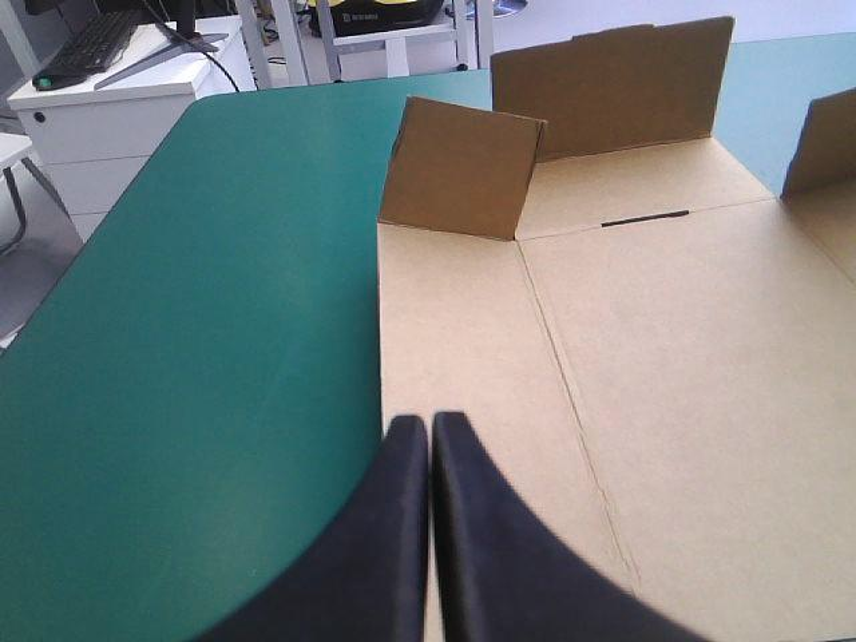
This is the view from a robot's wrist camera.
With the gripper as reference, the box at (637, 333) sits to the right.
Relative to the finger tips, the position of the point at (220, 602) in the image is lower.
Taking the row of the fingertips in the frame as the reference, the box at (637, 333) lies above it.
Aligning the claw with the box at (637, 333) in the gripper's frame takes 11 cm right and 7 cm down.
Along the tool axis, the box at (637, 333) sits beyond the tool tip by 22 cm.
